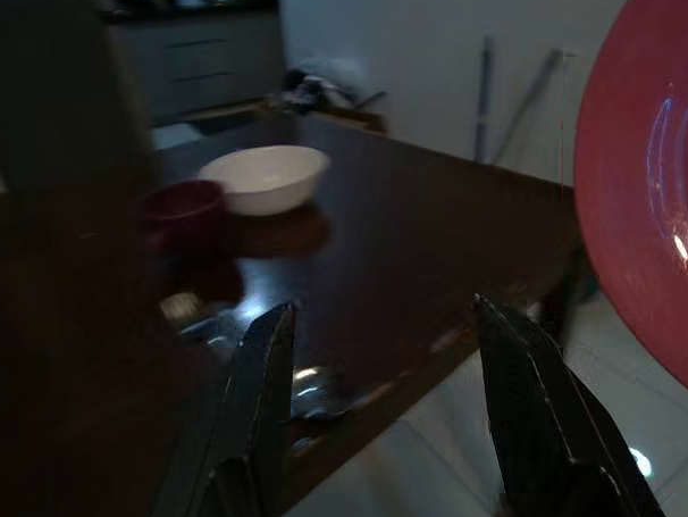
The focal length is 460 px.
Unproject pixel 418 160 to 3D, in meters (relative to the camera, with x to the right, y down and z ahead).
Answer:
(0.120, -0.158, 0.743)

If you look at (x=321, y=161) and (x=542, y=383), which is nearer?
(x=542, y=383)

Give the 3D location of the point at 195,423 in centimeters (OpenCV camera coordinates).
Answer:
(-2.4, 2.7, 7.5)

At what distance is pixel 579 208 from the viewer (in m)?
0.171

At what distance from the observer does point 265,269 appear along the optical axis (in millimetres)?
478

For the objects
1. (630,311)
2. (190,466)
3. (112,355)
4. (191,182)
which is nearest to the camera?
(190,466)

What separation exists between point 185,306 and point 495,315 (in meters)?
0.375

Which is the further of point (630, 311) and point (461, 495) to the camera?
point (461, 495)

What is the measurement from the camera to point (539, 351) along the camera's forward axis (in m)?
0.084

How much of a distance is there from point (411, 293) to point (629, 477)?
14.08 inches

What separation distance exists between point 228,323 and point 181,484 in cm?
34.5

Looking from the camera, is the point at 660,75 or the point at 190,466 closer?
the point at 190,466

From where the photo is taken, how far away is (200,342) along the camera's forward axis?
383mm

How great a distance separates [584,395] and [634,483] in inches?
0.58

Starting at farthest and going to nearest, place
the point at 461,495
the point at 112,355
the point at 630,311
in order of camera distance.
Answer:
the point at 461,495, the point at 112,355, the point at 630,311

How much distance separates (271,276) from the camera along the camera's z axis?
464mm

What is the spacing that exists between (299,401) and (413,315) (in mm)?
129

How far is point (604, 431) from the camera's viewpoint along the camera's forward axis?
7.1 cm

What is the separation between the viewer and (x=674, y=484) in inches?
36.10

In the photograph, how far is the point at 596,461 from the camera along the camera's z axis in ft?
0.219

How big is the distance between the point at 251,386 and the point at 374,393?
10.08 inches

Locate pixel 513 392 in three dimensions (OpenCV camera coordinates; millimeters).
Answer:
(32, 25, 87)

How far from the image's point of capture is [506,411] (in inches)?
3.51
